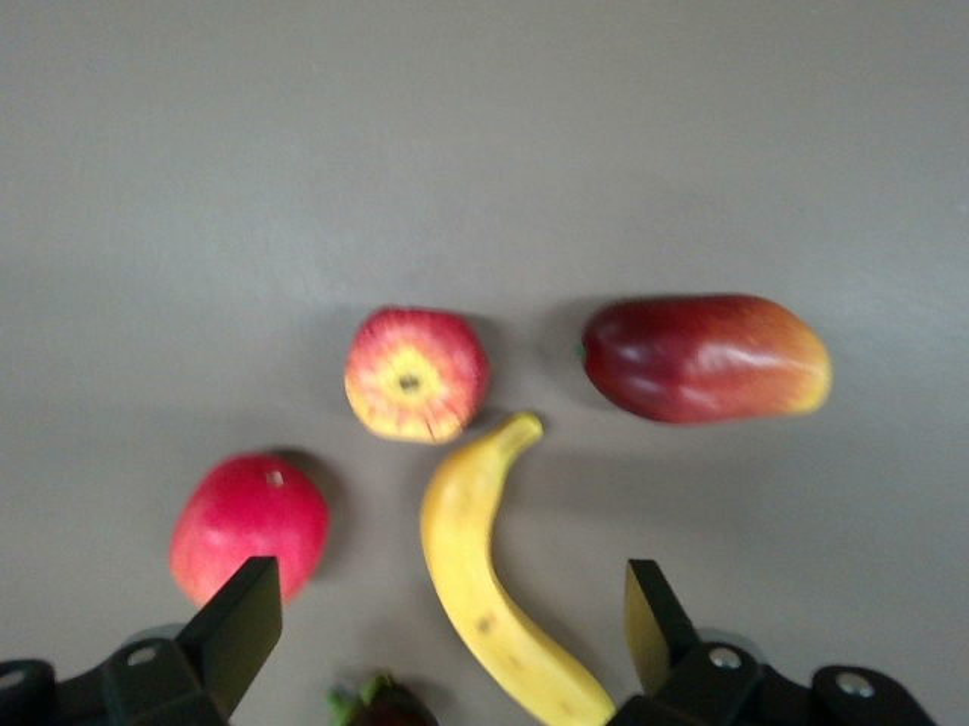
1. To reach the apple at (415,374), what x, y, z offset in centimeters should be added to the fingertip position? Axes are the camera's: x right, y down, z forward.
(-2.3, -6.0, 10.4)
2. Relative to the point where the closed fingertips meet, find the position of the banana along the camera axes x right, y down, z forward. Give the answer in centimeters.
(4.3, 10.6, 14.6)
